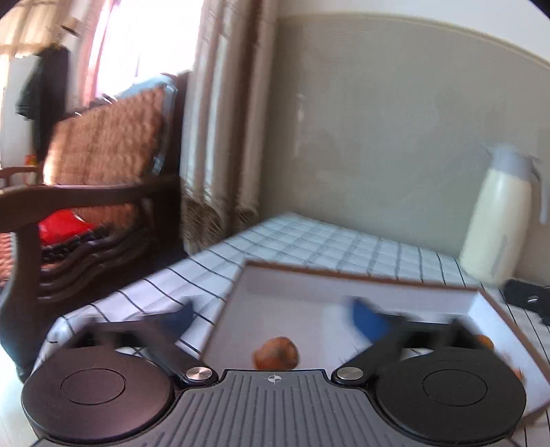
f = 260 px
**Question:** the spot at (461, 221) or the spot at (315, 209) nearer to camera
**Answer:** Looks like the spot at (461, 221).

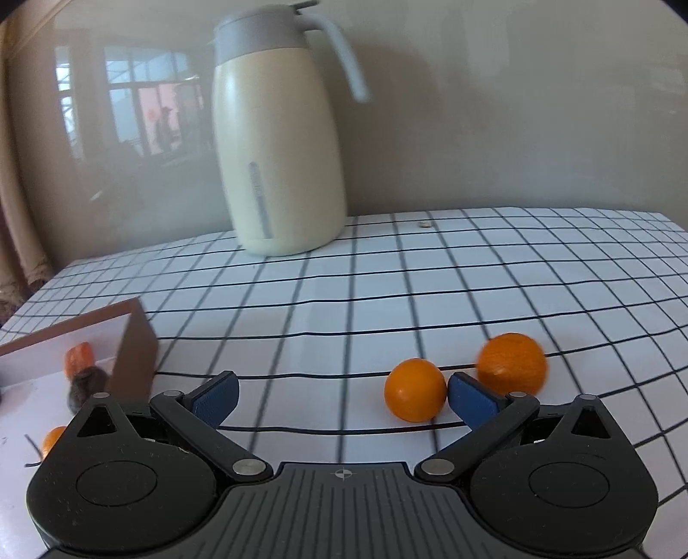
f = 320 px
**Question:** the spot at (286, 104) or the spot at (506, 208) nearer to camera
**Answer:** Looks like the spot at (286, 104).

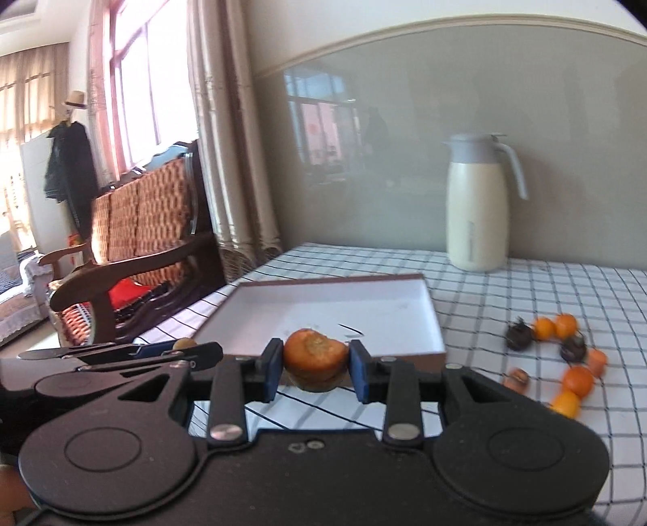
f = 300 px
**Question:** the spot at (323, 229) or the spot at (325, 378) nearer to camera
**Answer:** Looks like the spot at (325, 378).

